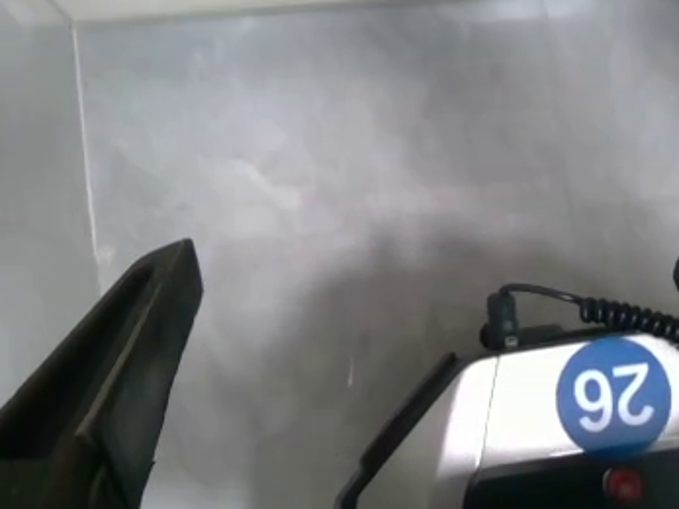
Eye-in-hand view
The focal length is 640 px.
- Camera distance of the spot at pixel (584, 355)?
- Approx. 489 millimetres.
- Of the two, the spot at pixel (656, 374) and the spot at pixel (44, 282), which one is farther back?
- The spot at pixel (44, 282).
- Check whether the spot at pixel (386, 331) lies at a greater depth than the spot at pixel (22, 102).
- Yes.
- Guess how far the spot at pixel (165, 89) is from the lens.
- Approx. 754 millimetres.
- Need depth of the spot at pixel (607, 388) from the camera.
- Approx. 487 millimetres.
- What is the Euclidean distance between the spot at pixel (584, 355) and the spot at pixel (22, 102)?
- Approx. 547 millimetres.
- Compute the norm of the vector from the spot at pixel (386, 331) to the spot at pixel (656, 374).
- Approx. 315 millimetres.
